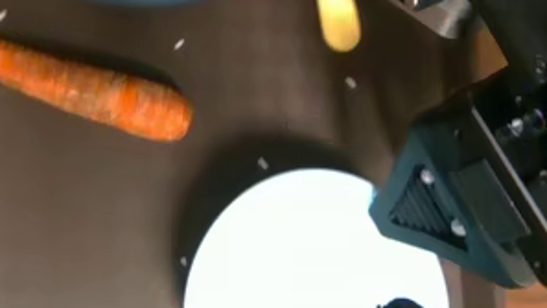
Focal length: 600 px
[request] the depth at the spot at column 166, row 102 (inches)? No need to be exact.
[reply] About 11 inches.
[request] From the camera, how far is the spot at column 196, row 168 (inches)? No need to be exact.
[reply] Looks like 12 inches.
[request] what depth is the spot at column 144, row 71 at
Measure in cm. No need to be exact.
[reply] Maybe 30 centimetres.
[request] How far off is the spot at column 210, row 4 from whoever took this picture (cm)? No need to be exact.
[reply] I'd estimate 32 centimetres.
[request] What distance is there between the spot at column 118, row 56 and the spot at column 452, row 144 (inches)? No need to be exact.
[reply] About 7 inches, straight-line.
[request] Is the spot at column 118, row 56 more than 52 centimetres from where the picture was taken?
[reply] no
